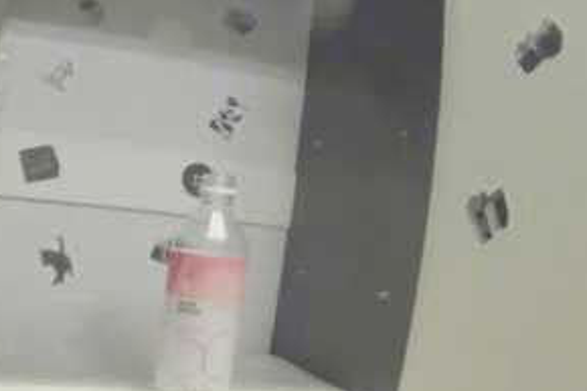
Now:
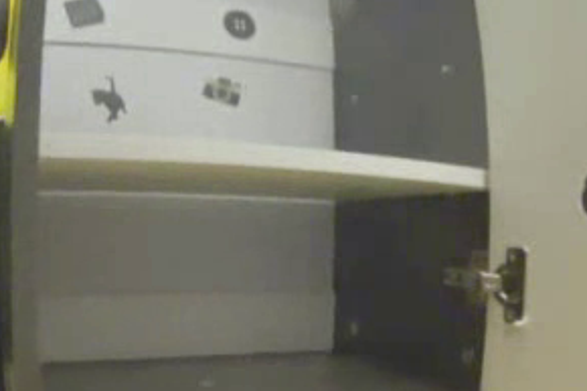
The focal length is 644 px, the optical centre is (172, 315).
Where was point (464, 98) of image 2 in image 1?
[390, 338]
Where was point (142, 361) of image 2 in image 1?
out of view
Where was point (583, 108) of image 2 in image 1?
out of view
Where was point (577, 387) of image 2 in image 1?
out of view
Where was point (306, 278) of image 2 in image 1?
out of view
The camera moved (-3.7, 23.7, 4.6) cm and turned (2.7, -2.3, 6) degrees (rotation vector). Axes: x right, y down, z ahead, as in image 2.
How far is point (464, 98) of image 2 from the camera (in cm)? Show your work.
In image 1: (390, 338)
Lens distortion: too large to triangulate
Estimated depth ≈ 49.4 cm
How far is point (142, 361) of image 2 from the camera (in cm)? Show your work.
In image 1: out of view, so can't triangulate
Estimated depth ≈ 65.0 cm
